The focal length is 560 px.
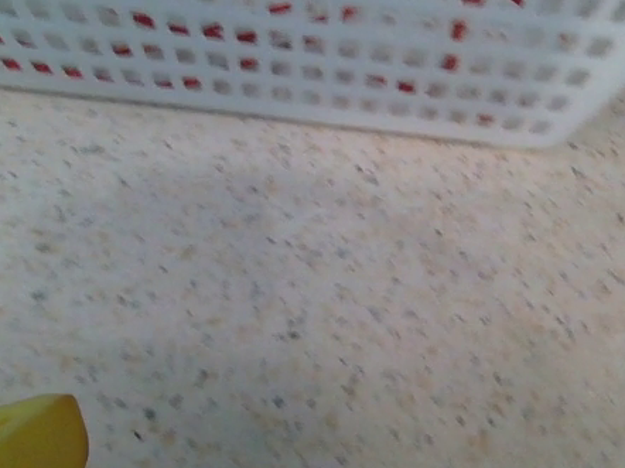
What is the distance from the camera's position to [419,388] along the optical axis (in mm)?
154

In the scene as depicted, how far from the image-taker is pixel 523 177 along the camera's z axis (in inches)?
8.16

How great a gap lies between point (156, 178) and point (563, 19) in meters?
0.138

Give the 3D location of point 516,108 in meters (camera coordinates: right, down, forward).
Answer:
(0.070, -0.043, 0.185)

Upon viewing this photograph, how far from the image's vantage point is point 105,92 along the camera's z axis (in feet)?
0.680

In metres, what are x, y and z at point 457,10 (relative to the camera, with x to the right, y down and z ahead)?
(0.039, -0.061, 0.146)

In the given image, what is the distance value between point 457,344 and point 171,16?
12.9 cm

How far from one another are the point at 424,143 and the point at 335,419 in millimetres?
115

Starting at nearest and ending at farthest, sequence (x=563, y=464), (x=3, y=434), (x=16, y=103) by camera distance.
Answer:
(x=3, y=434), (x=563, y=464), (x=16, y=103)

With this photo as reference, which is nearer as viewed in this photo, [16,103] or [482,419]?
[482,419]

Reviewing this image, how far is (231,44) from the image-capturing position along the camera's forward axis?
6.82 inches

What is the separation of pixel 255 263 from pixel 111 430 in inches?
2.42

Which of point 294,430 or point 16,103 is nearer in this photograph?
point 294,430

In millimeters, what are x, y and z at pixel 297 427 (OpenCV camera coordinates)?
(-4, 50, 146)

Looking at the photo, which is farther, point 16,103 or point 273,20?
point 16,103

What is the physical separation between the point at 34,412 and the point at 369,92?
140mm

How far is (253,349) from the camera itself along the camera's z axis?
158 millimetres

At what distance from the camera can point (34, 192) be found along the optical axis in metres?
0.189

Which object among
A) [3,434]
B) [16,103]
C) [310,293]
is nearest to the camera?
[3,434]

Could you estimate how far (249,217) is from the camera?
7.39 inches

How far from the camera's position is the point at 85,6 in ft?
0.537

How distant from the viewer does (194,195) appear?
0.630 ft

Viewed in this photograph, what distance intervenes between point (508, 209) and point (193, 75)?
12.1cm
